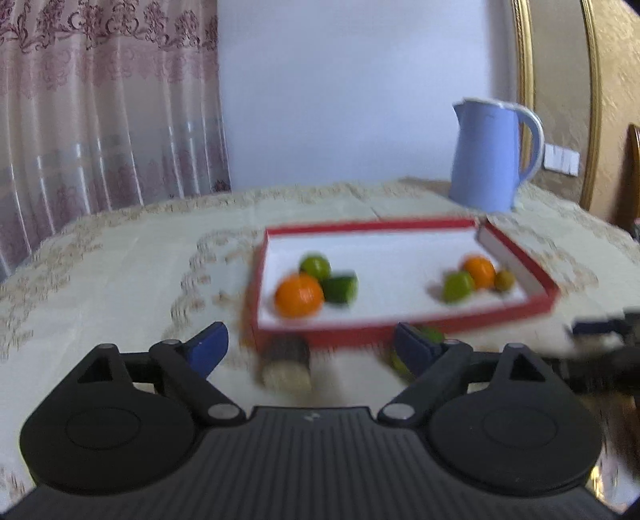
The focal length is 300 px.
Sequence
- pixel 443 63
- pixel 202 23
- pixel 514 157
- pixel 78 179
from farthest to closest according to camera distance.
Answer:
pixel 202 23, pixel 443 63, pixel 78 179, pixel 514 157

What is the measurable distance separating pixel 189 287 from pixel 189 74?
1.049m

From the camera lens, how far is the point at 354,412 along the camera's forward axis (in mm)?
60

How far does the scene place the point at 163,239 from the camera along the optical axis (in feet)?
1.404

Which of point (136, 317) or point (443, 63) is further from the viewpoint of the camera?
point (443, 63)

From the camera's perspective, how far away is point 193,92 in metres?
1.020

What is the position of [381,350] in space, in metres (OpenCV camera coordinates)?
(0.054, 0.078, 0.227)

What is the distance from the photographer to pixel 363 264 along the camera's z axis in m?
0.343

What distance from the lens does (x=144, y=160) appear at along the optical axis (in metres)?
0.826

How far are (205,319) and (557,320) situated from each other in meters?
0.363

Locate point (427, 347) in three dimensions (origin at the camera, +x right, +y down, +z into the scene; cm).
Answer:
(4.6, 3.8, 10.9)

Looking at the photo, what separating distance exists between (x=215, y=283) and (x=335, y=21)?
1089mm

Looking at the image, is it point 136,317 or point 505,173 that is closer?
point 136,317

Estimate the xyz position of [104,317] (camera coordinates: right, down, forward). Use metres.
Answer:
(-0.223, 0.068, 0.257)

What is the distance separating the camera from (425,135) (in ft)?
3.365

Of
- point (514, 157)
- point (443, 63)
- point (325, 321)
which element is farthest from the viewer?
point (443, 63)

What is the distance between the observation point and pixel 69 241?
434mm

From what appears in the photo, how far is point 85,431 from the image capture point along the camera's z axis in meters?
0.042

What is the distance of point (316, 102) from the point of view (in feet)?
3.470

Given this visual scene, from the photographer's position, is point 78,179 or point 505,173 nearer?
point 505,173

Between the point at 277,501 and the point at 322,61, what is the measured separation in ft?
3.980

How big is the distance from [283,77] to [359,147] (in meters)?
0.418

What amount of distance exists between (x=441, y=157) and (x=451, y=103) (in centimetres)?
22.2
